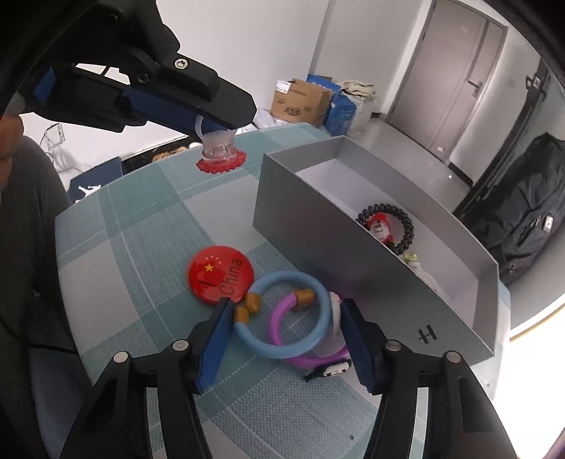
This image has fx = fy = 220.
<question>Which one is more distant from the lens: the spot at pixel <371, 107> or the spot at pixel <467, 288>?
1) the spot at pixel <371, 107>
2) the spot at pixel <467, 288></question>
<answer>1</answer>
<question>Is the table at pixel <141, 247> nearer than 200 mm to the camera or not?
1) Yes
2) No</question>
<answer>1</answer>
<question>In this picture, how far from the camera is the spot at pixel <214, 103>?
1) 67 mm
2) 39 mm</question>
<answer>1</answer>
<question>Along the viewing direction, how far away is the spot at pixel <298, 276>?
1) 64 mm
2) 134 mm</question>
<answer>2</answer>
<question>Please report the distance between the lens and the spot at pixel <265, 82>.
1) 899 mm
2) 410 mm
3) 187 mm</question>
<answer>1</answer>
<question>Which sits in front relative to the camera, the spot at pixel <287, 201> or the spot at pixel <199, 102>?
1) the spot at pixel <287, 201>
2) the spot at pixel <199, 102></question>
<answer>2</answer>
